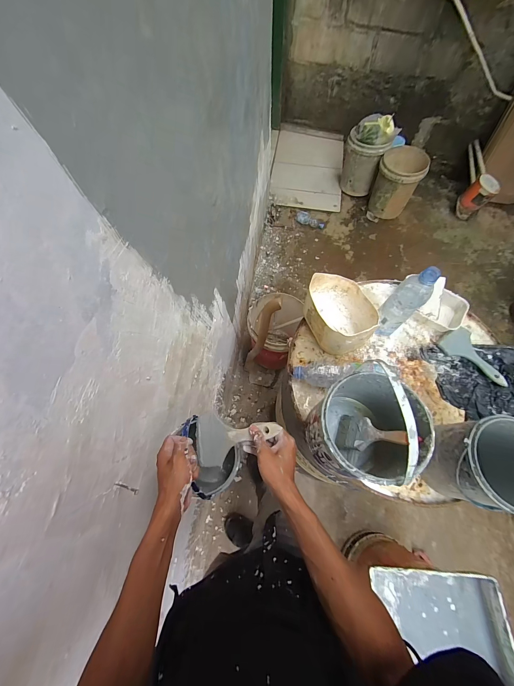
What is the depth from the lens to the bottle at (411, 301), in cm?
62.2
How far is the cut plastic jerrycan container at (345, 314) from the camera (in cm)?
66.7
